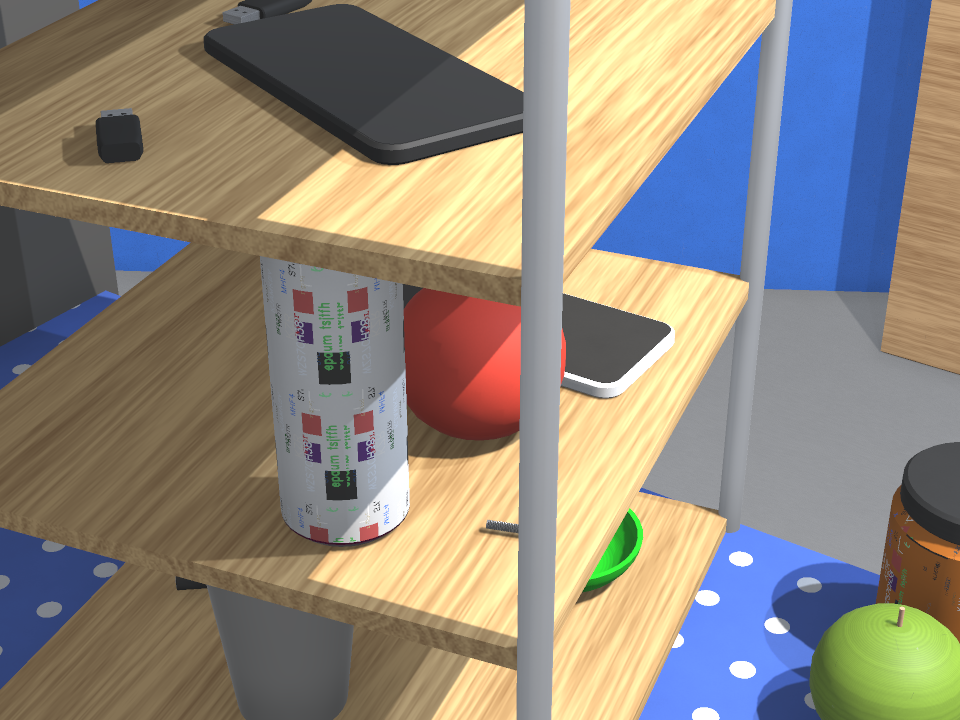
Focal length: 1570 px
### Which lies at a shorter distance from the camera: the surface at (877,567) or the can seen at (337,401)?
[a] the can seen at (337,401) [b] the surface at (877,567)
a

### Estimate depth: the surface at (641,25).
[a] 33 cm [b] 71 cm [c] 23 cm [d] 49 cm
b

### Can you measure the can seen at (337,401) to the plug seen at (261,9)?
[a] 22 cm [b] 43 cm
a

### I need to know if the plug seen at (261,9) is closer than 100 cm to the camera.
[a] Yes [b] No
a

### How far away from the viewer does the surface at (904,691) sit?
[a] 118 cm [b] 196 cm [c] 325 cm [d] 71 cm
d

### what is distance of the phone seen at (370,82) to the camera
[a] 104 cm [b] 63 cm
b

